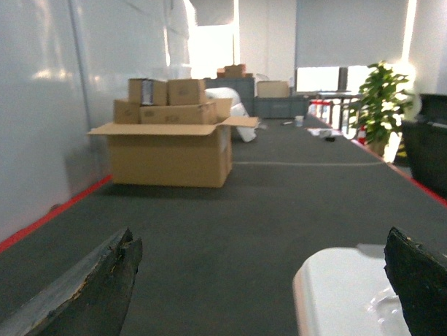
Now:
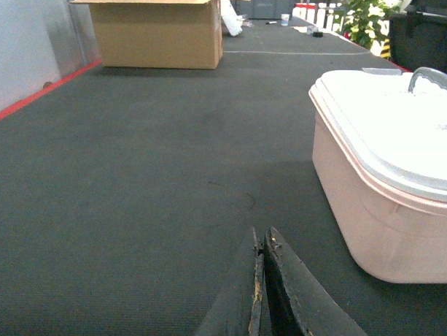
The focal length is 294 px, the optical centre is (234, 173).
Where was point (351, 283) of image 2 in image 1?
out of view
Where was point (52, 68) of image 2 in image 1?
[62, 189]
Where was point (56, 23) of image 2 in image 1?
[73, 149]
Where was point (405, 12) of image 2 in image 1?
[415, 121]
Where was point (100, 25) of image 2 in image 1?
[113, 149]
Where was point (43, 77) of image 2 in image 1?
[52, 199]
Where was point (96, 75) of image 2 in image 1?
[103, 196]
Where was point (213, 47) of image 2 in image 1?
[219, 168]
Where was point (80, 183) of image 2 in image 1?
out of view
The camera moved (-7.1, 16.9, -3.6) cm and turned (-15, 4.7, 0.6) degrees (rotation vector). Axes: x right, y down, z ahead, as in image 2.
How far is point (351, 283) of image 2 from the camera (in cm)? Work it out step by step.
Same point in image 1: out of view, so can't triangulate
Depth by eye: about 33.8 cm
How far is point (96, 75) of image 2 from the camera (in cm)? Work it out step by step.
Same point in image 1: (103, 196)
Lens distortion: small
Corrected for the turn = (103, 196) rotated by (15, -4.7, -0.6) degrees = (71, 119)
Shift in y = 119 - 75 = 44 px
Pixels from centre = 119 - 173 = -54 px
Depth = (focal length * move down - pixels from centre * move ahead) / shift = (294 * 16.9 - (-54) * (-3.6)) / 44 = (4968.6 - 194.4) / 44 = 4774.2 / 44 = 108.5 cm
